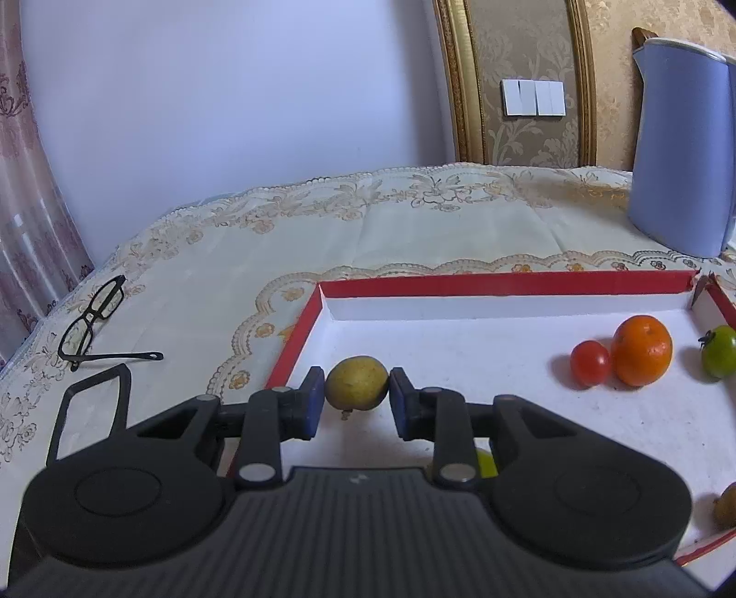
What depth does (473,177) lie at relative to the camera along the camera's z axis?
481 millimetres

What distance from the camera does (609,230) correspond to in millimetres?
305

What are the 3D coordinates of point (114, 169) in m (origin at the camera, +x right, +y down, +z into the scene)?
(-0.732, -0.363, 0.790)

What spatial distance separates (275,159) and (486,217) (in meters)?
0.635

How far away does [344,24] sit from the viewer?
2.082 feet

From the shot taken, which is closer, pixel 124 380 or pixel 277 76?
pixel 124 380

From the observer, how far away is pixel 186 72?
67.0cm

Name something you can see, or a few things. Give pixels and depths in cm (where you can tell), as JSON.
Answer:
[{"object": "green tomato", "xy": [718, 351]}, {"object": "small red tomato", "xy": [590, 362], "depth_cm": 16.0}, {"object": "yellow-brown fruit", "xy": [357, 388], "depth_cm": 13.5}]

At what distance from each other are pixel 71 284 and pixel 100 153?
0.471 meters

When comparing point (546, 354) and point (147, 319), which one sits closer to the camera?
point (546, 354)

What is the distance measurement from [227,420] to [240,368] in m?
0.158

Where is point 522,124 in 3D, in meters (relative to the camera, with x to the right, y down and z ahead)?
(0.396, -0.399, 0.688)

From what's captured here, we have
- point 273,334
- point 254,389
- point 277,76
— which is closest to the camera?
point 254,389

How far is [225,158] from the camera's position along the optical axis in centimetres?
80.9

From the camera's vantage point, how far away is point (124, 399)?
0.222 m

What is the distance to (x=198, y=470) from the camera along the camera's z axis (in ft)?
0.188

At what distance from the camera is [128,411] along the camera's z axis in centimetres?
21.5

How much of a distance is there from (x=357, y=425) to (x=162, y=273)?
358 mm
